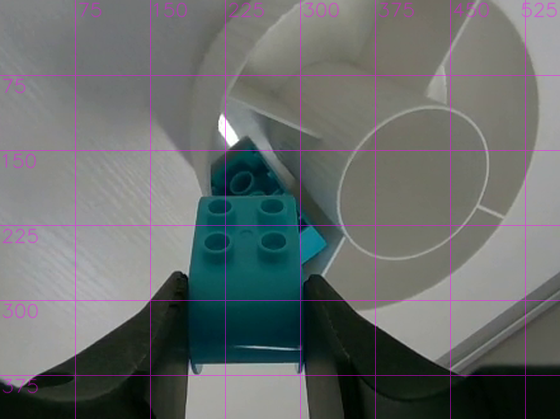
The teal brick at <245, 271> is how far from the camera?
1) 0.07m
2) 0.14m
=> 2
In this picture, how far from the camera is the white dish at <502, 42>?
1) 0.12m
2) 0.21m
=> 2
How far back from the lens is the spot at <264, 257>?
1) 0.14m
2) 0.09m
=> 1
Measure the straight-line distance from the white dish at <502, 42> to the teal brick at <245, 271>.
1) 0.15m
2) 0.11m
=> 1
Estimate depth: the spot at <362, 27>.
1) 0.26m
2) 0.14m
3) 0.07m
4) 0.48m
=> 1
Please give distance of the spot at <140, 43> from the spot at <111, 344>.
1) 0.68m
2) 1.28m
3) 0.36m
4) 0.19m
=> 4
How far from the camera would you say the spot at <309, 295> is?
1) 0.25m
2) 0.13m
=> 2
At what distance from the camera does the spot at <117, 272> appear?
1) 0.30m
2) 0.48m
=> 1
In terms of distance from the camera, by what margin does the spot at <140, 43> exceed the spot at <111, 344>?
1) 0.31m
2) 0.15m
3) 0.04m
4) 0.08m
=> 2
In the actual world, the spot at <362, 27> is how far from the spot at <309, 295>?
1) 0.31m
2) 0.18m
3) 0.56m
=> 2
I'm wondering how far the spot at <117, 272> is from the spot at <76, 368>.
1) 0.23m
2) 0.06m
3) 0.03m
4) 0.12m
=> 1
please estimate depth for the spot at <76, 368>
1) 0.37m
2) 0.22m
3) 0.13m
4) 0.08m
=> 4
